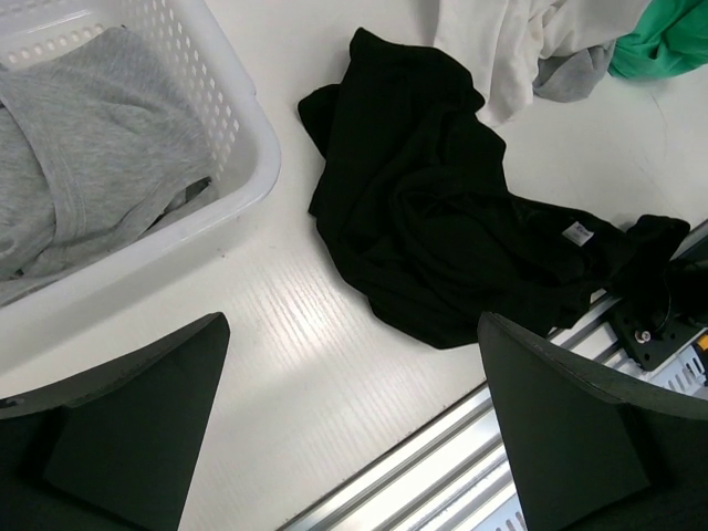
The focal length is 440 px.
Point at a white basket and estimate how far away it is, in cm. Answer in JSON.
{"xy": [40, 30], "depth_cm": 33.2}
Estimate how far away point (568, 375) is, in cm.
9.0
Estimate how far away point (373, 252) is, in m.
0.340
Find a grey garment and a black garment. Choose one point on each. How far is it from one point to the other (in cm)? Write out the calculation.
Grey garment: at (566, 80), depth ≈ 44.3 cm
Black garment: at (424, 227), depth ≈ 33.6 cm
Difference across the image ≈ 23.2 cm
Depth difference = 44.3 − 33.6 = 10.7 cm
Distance = √(difference across the image² + depth difference²) = √(23.2² + 10.7²) = 25.5 cm
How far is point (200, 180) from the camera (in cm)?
31.2
